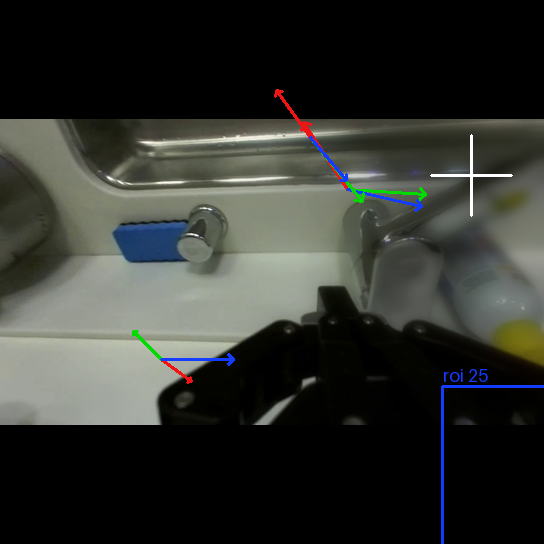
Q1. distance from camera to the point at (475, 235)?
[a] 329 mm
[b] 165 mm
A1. [a]

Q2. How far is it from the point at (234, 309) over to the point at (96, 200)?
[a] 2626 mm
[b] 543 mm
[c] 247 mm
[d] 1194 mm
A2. [c]

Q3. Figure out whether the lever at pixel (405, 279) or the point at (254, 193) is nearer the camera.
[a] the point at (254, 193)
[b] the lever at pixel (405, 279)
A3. [b]

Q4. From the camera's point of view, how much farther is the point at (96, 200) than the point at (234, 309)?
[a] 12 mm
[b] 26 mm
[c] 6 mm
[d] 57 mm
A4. [d]

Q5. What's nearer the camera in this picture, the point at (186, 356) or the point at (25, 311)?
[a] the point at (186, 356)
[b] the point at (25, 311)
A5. [a]

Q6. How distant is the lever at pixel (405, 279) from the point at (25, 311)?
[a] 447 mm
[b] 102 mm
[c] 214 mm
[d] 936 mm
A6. [a]

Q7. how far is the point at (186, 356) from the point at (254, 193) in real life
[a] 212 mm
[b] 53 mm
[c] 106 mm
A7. [a]

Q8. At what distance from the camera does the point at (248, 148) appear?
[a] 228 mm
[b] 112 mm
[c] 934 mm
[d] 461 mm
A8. [d]

